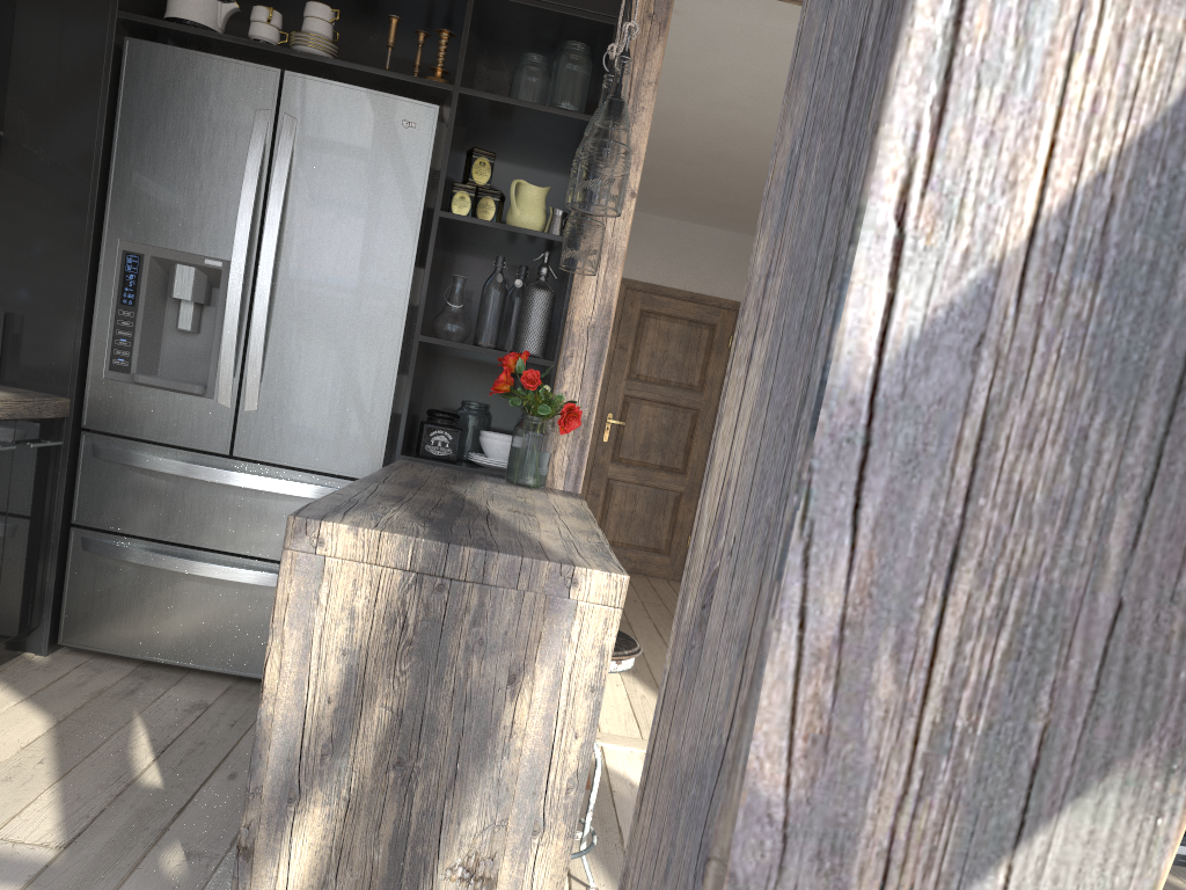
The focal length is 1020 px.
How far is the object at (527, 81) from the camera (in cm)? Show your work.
Edge pixels: (535, 52), (528, 101)
Real size ≈ 15.9 cm
Apparent size = √((535 − 528)² + (101 − 52)²) = 49 px
Depth = focal length × real size ÷ apparent size = 1020 × 15.9 ÷ 49 = 331.0 cm
